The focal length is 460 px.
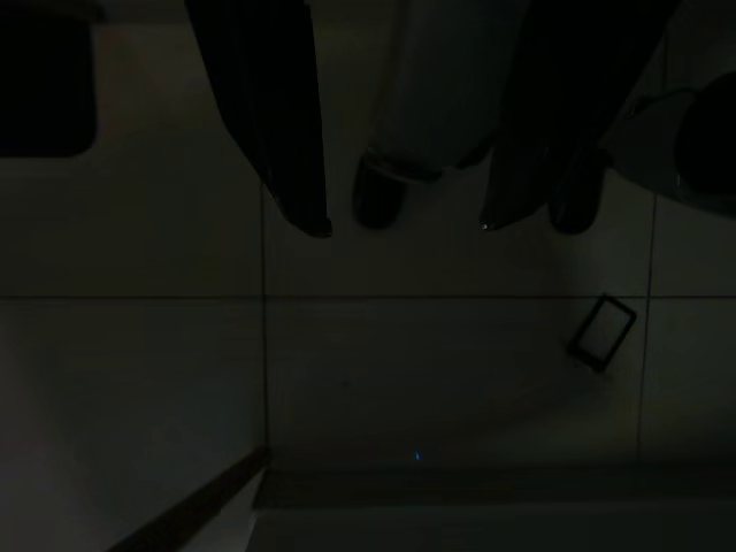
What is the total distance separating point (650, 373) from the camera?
0.71 meters

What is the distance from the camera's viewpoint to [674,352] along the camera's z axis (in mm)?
708

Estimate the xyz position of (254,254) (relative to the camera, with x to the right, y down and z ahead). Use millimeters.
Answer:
(-172, -43, 679)

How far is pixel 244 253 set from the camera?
2.226ft

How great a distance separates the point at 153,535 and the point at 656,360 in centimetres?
72.4

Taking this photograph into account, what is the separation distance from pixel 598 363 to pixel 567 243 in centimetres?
19.7

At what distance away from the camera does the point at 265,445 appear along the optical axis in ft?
2.33

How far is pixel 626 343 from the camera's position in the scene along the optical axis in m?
0.70

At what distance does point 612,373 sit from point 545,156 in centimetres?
73.4

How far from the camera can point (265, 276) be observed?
0.68m

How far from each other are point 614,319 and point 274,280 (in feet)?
1.73

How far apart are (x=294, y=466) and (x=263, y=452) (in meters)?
0.06

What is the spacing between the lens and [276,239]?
26.62 inches

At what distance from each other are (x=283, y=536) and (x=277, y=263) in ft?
1.21

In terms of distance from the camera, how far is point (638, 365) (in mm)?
708

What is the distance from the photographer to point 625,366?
2.323 feet

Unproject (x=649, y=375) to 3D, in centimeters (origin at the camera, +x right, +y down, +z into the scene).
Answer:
(44.0, 14.5, 71.1)

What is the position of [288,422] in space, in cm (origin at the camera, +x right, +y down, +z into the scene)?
(-12.8, 21.7, 70.8)
